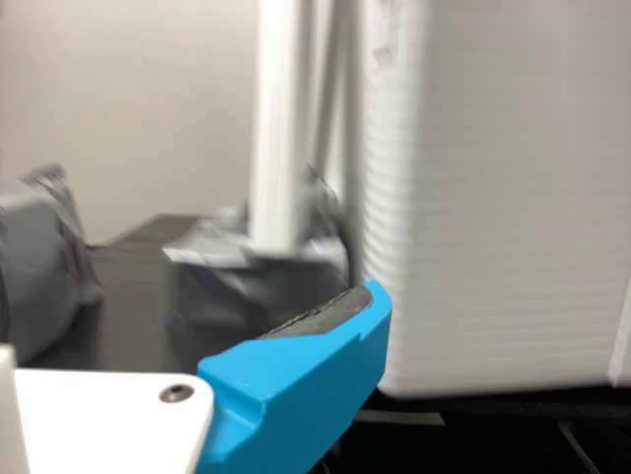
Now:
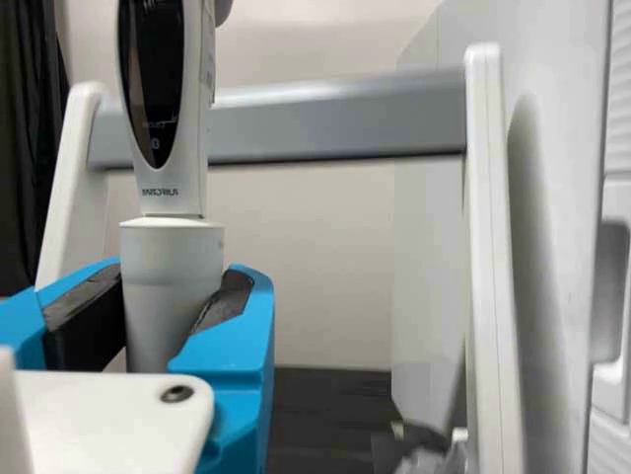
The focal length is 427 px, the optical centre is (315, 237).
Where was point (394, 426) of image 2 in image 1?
hidden
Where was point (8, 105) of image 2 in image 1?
out of view
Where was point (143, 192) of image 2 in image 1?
out of view
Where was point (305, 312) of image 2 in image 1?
[223, 170]
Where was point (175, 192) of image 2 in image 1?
out of view
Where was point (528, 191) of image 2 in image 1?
out of view
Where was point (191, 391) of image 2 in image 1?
on the gripper
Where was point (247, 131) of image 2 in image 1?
out of view
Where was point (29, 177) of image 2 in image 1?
out of view
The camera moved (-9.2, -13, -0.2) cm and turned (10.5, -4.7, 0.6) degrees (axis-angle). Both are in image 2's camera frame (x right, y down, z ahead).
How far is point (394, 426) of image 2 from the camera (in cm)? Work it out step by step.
Same point in image 1: hidden, so can't triangulate
Estimated depth ≈ 57.1 cm
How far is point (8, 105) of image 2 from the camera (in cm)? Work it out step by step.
Same point in image 1: out of view, so can't triangulate
Estimated depth ≈ 94.0 cm
